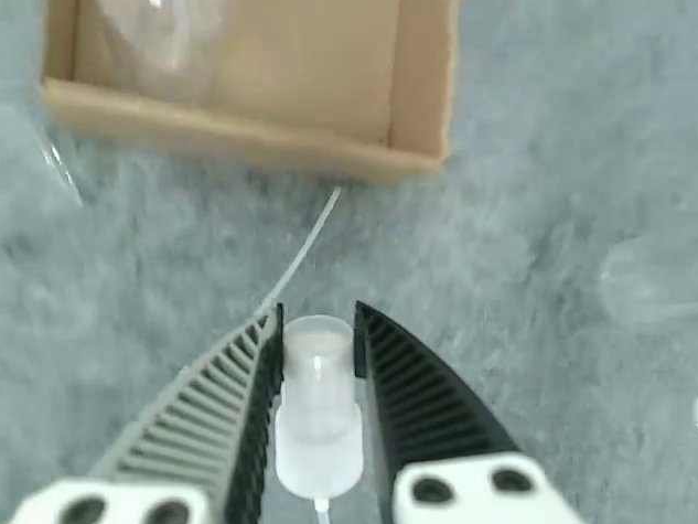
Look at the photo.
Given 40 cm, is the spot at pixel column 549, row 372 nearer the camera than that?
yes
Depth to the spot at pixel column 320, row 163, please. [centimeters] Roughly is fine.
23 cm
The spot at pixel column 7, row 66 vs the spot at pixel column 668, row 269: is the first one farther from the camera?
no
